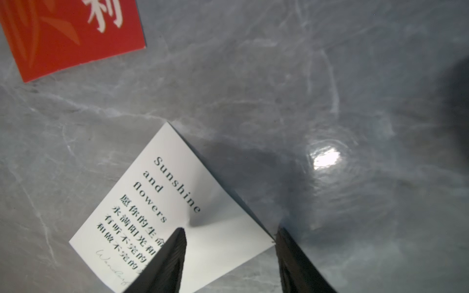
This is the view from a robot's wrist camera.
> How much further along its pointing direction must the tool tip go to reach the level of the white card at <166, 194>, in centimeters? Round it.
2 centimeters
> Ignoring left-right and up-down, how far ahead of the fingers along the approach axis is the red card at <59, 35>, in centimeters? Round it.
4 centimeters
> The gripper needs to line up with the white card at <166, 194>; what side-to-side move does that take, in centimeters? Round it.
left 4 centimeters
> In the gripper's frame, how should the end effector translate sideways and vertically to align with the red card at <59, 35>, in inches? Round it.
left 4 inches; up 4 inches
